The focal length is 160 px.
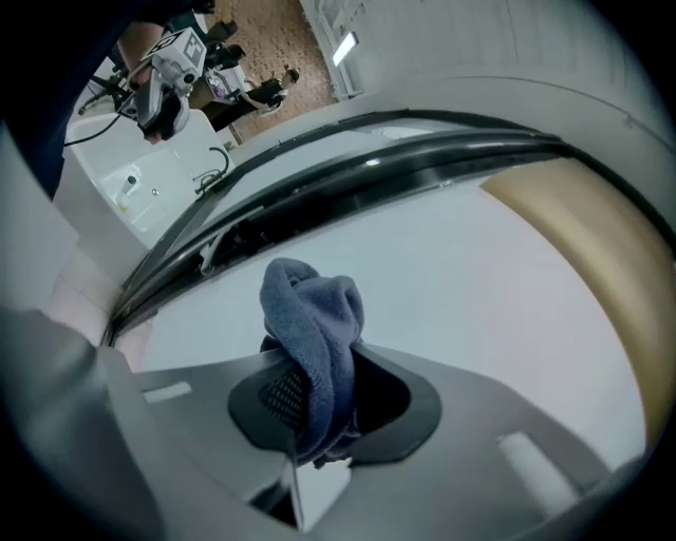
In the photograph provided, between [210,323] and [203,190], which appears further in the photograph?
[203,190]

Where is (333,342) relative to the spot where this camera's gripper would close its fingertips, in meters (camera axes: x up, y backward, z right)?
(0.008, 0.019, 0.004)

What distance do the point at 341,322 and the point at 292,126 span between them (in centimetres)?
282.5

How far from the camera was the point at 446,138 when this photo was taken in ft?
0.93

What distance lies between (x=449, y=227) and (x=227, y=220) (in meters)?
0.43

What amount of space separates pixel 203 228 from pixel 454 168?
0.61 m

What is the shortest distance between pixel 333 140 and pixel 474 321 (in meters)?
1.51

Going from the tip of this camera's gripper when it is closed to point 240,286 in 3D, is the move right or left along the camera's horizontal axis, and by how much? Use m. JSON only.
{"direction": "left", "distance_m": 0.157}

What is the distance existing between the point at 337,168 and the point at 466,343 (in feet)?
1.15

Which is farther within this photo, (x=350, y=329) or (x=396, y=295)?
(x=396, y=295)

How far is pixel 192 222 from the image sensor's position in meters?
1.05

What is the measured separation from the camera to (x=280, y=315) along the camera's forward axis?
0.08 meters

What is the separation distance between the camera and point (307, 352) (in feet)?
0.26

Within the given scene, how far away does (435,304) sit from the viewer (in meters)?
0.13

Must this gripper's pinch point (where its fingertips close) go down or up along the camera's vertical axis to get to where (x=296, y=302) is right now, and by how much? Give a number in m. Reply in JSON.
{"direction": "up", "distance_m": 0.032}

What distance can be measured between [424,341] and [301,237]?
0.758 feet

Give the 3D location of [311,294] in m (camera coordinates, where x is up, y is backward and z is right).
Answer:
(-0.018, -0.097, -0.017)

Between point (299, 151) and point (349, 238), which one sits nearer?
point (349, 238)

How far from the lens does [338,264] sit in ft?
0.68

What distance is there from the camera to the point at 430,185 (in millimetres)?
243

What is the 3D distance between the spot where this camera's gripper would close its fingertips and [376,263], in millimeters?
112

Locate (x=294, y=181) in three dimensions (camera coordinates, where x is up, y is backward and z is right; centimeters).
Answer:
(18.1, -31.1, -9.4)

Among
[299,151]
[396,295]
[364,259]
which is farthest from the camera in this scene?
[299,151]

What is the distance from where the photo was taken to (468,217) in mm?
182

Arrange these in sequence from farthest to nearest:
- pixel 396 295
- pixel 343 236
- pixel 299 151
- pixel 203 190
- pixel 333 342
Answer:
pixel 299 151, pixel 203 190, pixel 343 236, pixel 396 295, pixel 333 342

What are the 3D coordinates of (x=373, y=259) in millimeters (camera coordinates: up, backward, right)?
(8, -193, 43)

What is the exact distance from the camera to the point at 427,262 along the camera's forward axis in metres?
0.17
